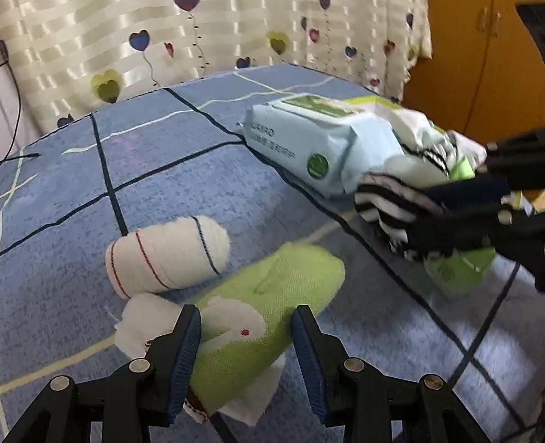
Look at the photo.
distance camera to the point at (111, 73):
424 mm
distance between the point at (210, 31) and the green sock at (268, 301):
677 mm
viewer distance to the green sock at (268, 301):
126 mm
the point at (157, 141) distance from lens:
330 mm
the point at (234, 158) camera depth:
296 mm
